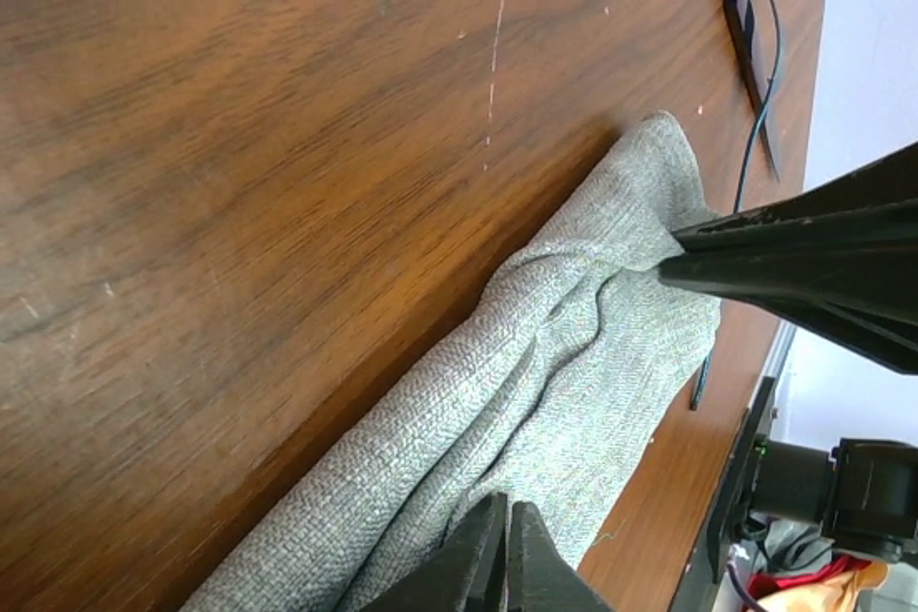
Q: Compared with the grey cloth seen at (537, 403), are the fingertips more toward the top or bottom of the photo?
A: The fingertips are nearer the bottom of the photo than the grey cloth seen at (537, 403).
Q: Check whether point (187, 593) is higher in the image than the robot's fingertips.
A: No.
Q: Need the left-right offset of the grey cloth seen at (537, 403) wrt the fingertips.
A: I'd say 7 millimeters to the right.
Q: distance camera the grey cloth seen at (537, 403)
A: 150 millimeters, roughly.
